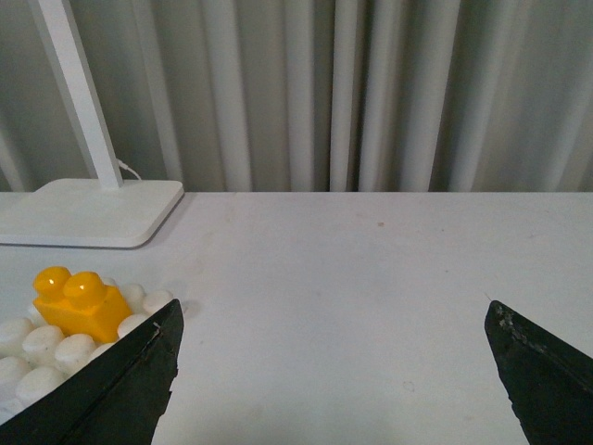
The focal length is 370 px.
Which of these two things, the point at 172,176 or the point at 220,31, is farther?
the point at 172,176

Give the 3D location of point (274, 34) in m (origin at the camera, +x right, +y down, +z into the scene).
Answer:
(-0.029, -0.254, 0.484)

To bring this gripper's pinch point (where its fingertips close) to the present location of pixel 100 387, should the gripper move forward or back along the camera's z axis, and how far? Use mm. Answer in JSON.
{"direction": "back", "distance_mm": 34}

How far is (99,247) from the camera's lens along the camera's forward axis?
1.468 ft

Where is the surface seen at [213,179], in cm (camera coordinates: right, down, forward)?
(-13.9, -7.9, 61.6)

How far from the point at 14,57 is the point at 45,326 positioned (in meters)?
0.453

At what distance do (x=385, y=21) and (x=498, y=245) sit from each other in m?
0.301

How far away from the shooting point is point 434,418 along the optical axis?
251 mm

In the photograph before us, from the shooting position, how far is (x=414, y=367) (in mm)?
287

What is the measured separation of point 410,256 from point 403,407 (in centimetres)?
18.8

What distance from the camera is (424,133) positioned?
1.705 ft

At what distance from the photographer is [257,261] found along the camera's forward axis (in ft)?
1.356

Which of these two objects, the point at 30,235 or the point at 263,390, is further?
the point at 30,235

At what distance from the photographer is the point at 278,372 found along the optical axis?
28.8 centimetres

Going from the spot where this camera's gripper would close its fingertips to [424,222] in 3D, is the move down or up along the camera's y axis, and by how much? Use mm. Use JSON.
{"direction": "up", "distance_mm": 29}

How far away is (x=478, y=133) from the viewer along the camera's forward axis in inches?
20.31

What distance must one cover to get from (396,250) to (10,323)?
37.4 cm

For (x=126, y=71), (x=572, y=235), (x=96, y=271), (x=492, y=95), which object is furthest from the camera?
(x=126, y=71)

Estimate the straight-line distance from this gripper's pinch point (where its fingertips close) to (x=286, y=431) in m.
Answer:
0.187

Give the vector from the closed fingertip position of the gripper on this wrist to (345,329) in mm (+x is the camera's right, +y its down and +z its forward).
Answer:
(35, 68, 224)

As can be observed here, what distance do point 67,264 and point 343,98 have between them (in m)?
0.401

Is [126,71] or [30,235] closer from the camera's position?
[30,235]

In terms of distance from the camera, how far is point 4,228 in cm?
46.4

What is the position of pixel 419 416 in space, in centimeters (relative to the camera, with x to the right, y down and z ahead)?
(8.5, 13.1, 25.3)

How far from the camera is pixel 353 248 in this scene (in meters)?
0.429

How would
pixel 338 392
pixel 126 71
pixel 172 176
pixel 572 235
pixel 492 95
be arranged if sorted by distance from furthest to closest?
pixel 172 176 → pixel 126 71 → pixel 492 95 → pixel 572 235 → pixel 338 392

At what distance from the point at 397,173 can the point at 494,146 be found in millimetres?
146
